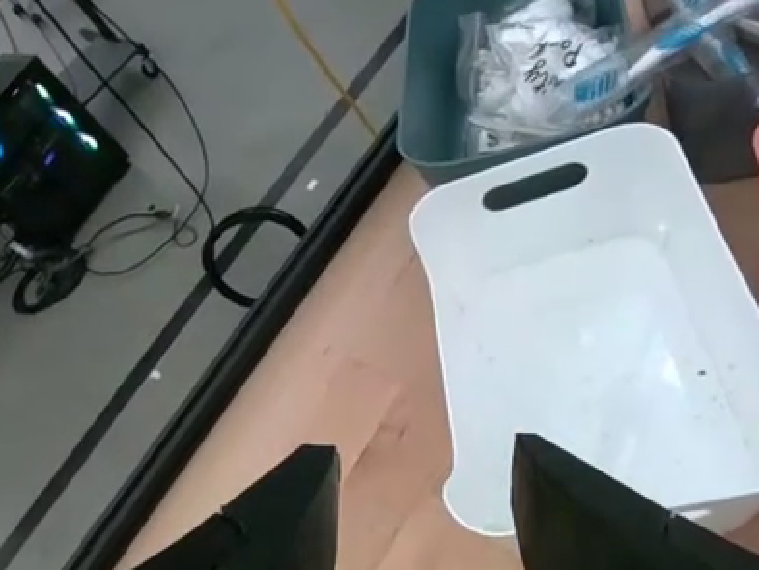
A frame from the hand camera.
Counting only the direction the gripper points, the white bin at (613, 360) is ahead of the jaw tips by 8.6 inches.
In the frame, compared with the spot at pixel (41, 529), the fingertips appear higher.
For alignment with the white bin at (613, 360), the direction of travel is right.
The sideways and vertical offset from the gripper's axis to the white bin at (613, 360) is 4.9 inches to the right and 2.6 inches down.
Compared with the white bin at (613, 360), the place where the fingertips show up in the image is lower.
